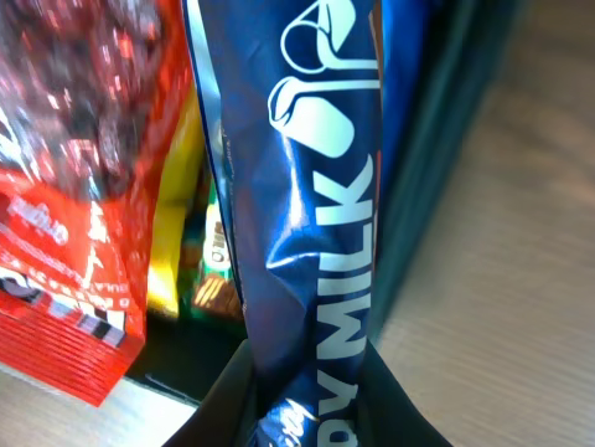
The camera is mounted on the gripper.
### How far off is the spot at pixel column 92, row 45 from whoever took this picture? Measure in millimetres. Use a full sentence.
The spot at pixel column 92, row 45 sits 121 millimetres from the camera.

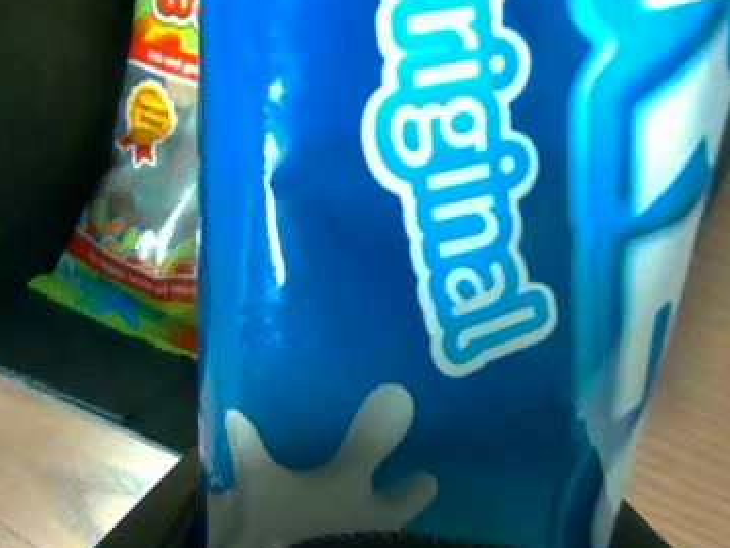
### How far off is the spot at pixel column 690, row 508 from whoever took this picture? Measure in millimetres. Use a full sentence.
The spot at pixel column 690, row 508 sits 226 millimetres from the camera.

